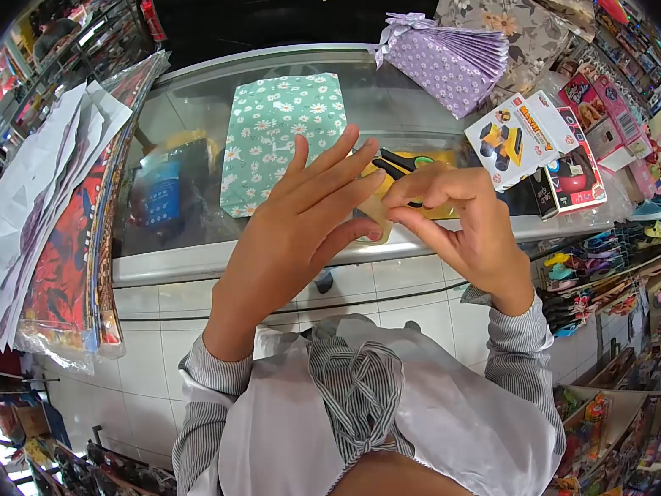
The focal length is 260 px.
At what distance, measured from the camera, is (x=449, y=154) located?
0.477 m

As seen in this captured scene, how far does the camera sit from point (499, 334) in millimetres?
258

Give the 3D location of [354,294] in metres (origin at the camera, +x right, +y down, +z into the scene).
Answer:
(0.121, 0.235, 1.298)

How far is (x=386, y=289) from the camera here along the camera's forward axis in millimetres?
1314

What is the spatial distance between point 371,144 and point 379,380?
19.5 centimetres

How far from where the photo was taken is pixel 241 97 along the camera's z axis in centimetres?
30.0

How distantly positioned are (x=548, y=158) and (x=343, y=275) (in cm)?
114.7

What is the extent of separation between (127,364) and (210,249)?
1546 mm

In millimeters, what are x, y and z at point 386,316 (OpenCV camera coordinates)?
(280, 345, 1257)

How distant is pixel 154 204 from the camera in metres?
0.390

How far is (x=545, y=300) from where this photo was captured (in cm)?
105.0

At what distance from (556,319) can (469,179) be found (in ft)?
4.944

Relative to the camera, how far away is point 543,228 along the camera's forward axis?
280 millimetres

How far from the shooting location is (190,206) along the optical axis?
1.273 ft

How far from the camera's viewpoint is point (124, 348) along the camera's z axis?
0.223 meters

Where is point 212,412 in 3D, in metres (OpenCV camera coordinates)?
(-0.128, 0.177, 0.219)
